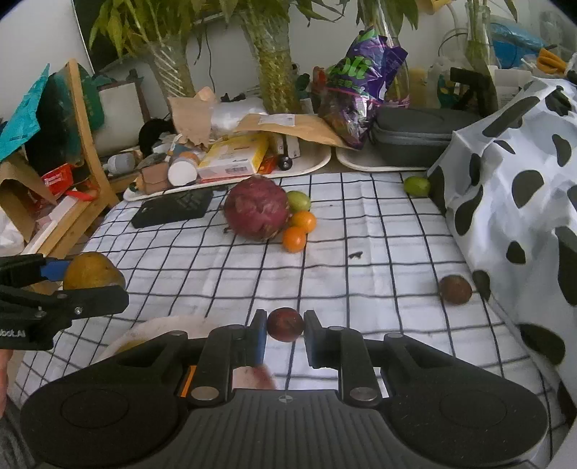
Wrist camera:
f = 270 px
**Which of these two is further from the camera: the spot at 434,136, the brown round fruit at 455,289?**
the spot at 434,136

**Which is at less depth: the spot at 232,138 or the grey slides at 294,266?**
no grey slides visible

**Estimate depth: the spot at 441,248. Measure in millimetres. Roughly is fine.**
266 millimeters

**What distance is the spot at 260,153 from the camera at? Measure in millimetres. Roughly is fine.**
456 millimeters

